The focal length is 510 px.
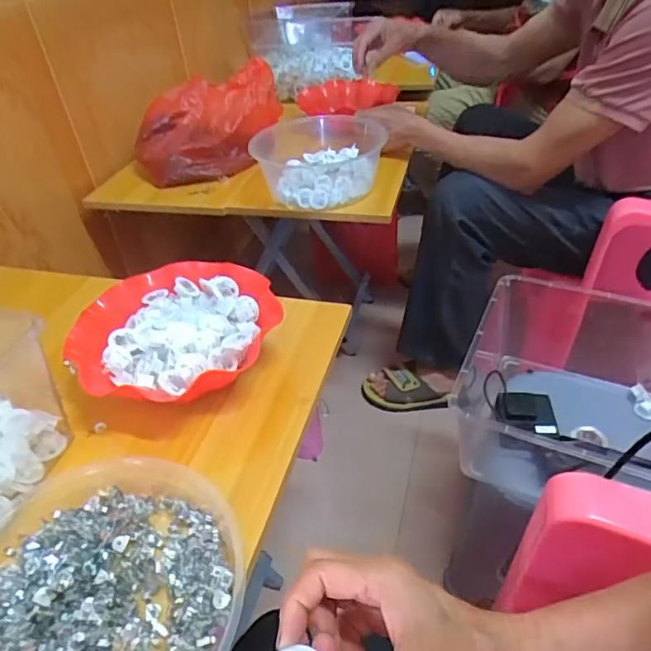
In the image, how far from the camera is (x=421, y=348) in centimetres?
112.7

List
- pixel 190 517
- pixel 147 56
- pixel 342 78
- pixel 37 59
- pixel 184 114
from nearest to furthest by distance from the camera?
pixel 190 517 < pixel 37 59 < pixel 184 114 < pixel 342 78 < pixel 147 56

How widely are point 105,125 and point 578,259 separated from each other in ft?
3.38

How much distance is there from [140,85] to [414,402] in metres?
1.17

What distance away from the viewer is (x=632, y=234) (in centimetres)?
82.0

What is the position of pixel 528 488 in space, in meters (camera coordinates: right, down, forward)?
(0.278, 0.224, 0.703)

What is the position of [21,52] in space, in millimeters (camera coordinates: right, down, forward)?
(-496, -445, 836)

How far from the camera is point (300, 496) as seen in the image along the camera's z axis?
1037mm

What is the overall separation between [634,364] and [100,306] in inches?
35.02

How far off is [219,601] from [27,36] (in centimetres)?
91.9

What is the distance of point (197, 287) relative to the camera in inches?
25.55

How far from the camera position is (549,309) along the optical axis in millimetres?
906

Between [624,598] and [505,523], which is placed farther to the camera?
[505,523]

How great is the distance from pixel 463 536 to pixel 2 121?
1.00 meters

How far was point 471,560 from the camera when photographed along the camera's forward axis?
0.80 m

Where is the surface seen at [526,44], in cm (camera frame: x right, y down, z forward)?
(41.4, -57.9, 105.5)

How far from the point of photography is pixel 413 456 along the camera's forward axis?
3.613 ft

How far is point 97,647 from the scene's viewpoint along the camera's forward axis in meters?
0.36

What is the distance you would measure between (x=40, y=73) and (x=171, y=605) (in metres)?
0.90

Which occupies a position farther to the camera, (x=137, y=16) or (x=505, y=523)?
(x=137, y=16)

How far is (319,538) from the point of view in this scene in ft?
3.21

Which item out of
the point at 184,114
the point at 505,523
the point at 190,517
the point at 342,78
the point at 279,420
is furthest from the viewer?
the point at 342,78

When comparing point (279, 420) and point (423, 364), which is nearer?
point (279, 420)
